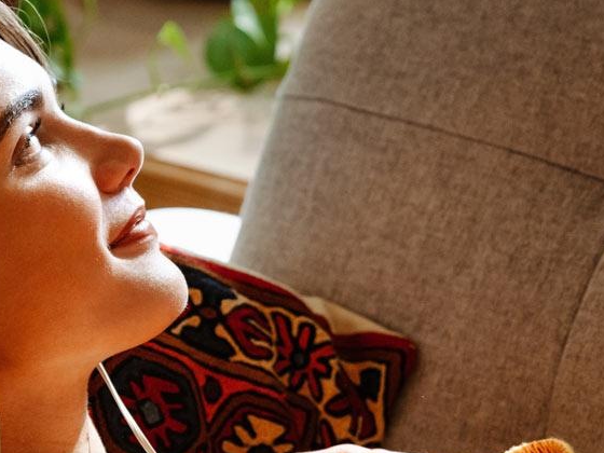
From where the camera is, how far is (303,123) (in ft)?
4.60

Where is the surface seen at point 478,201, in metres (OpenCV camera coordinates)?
(0.15, -0.02, 1.32)

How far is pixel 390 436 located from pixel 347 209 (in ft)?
0.67

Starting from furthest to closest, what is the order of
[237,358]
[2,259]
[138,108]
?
[138,108] → [237,358] → [2,259]

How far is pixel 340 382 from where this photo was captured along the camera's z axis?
4.24 ft

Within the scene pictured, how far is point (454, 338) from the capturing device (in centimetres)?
131

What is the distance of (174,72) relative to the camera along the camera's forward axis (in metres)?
2.34

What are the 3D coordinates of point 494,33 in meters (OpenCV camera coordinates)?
(0.16, -0.16, 1.32)

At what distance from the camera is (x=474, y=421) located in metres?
1.30

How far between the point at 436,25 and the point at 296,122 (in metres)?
0.16

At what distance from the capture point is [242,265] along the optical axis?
1.41 meters

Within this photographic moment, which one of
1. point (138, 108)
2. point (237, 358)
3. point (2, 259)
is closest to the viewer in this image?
point (2, 259)

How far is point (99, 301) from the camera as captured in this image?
1013mm

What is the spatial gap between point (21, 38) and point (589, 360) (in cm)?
53

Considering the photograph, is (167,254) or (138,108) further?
(138,108)

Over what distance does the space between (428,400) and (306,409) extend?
0.10m

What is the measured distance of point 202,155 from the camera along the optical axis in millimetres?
1958

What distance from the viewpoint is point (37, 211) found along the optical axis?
100 cm

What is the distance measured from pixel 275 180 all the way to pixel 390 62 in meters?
0.15

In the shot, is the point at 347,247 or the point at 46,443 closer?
the point at 46,443

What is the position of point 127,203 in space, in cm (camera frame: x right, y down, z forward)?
(-12, -2, 107)

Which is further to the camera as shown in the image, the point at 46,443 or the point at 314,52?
the point at 314,52

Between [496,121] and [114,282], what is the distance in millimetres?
437
